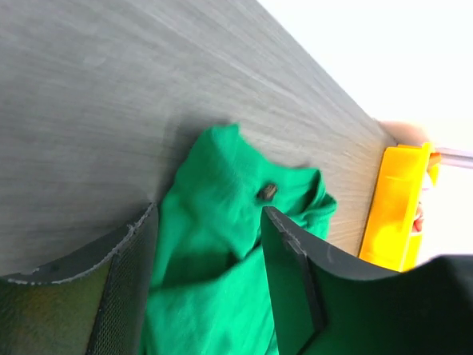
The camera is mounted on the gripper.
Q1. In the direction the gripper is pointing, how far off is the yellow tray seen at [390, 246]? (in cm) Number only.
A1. 13

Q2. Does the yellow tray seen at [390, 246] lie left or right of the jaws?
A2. right

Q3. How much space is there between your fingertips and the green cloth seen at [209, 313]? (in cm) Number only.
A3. 5

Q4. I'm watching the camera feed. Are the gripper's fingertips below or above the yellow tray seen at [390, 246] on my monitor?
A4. above

